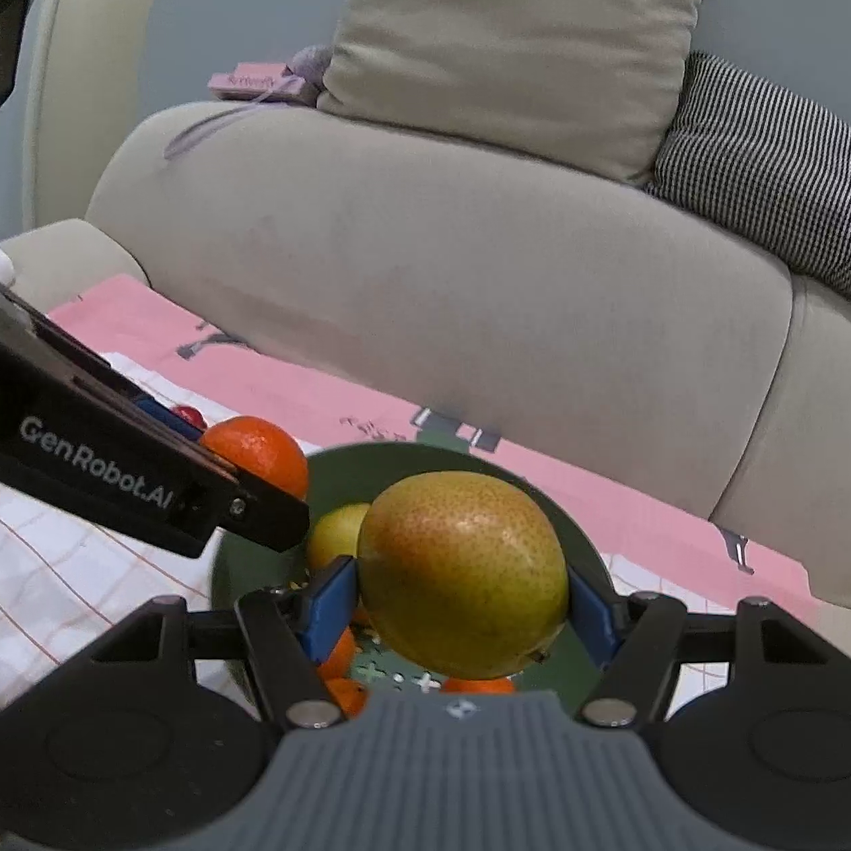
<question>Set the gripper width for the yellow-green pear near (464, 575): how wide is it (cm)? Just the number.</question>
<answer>5.4</answer>
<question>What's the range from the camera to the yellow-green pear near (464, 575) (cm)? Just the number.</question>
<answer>11.6</answer>
